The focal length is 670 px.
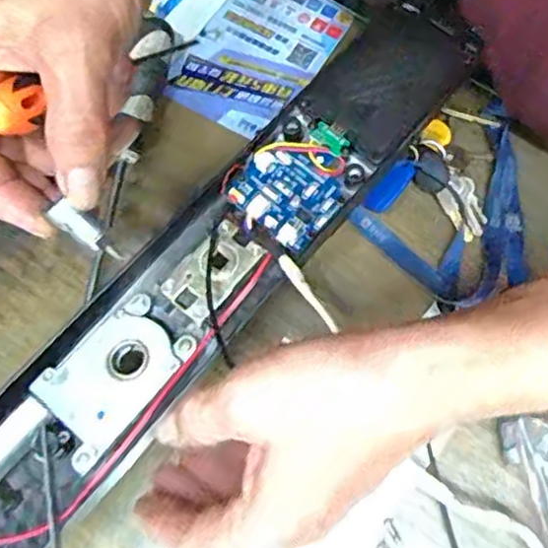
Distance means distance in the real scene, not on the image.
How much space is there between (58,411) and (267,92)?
0.252 m

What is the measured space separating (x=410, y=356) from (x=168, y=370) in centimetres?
16.4

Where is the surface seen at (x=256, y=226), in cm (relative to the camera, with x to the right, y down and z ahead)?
(-0.9, -2.9, 39.8)

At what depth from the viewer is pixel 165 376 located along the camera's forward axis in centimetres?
37.8

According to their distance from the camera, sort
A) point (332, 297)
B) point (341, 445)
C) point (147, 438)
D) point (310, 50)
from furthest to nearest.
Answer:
point (310, 50), point (332, 297), point (147, 438), point (341, 445)

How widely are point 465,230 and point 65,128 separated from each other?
0.882ft

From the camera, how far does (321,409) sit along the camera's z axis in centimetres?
26.2

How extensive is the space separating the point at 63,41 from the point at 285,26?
0.964ft

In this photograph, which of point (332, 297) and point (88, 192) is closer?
point (88, 192)

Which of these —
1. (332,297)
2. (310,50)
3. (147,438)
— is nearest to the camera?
(147,438)

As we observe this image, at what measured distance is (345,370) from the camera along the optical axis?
25.9cm

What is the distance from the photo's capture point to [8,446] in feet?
1.239

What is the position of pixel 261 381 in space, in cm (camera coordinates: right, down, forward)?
(-0.3, 3.9, 26.7)

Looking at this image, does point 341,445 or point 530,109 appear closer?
point 341,445

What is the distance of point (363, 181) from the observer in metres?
0.396

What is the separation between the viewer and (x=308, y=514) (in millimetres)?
268

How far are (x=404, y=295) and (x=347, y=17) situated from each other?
22.8 cm

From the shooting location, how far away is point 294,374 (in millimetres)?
265

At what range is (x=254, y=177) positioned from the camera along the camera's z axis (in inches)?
15.97

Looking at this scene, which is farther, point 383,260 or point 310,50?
point 310,50

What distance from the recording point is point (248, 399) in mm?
268

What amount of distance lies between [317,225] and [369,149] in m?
0.056

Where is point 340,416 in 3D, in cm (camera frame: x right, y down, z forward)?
(2.6, 5.2, 26.0)
